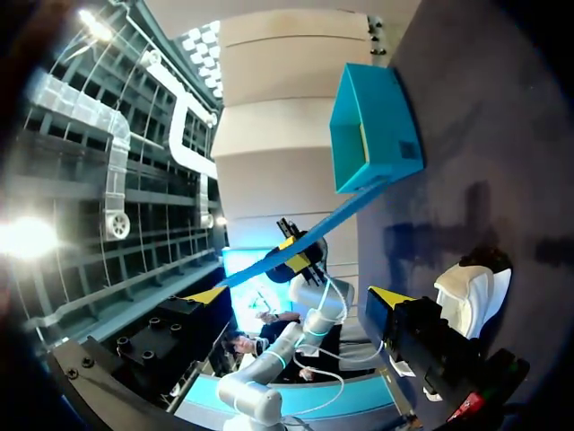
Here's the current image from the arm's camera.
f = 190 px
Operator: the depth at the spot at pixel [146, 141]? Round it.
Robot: 3.3m
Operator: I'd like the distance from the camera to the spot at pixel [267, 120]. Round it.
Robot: 1.7m
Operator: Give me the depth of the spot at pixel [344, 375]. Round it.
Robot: 0.9m
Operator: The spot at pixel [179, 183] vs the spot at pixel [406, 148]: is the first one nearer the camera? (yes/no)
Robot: No
